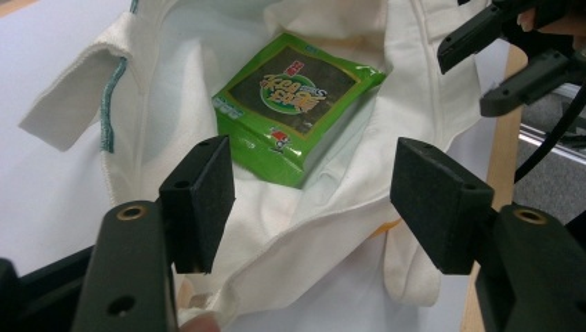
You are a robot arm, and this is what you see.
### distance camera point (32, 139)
Relative to the camera, point (32, 139) sits at a depth of 23.7 cm.

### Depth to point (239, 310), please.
From the lens, point (239, 310) is about 15.5 cm away.

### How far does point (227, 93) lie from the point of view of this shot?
The z-distance from the camera to point (227, 93) is 25.3 cm.

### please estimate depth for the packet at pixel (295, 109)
Measured from the camera, the packet at pixel (295, 109) is 25.1 cm away.

